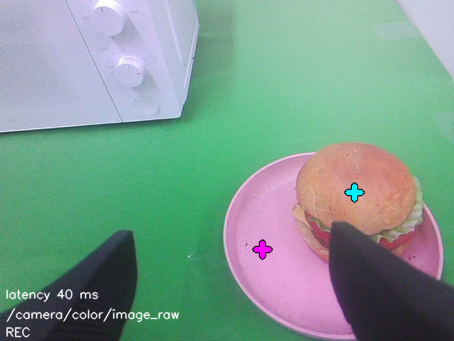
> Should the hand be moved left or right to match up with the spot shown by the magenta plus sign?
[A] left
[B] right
B
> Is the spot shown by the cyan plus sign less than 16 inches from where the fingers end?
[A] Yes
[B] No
A
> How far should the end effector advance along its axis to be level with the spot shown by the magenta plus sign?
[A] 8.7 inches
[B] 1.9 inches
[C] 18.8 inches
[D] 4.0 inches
A
